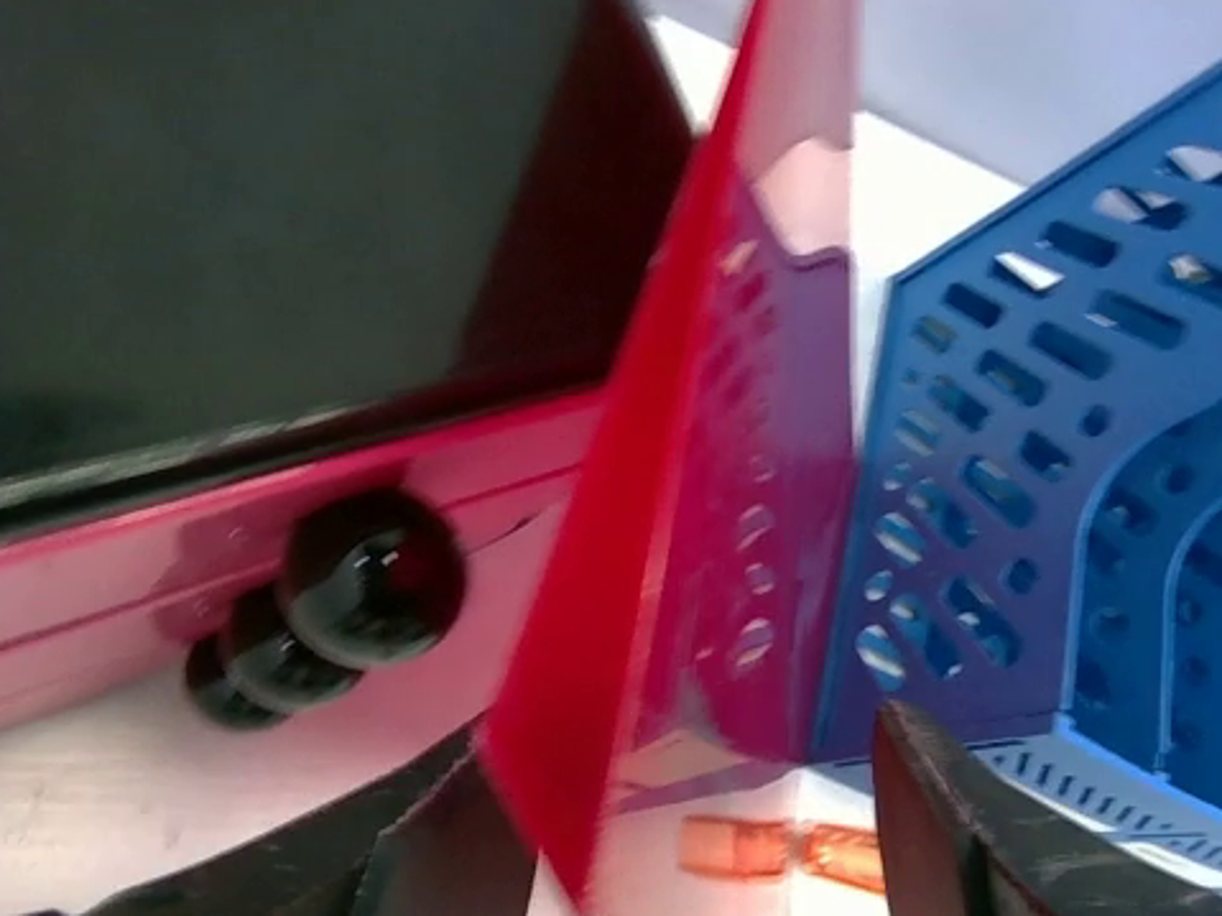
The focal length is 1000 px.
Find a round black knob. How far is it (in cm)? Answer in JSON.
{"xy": [373, 580], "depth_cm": 16.1}
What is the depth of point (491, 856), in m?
0.120
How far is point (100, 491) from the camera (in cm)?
12.1
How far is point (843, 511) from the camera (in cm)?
43.4
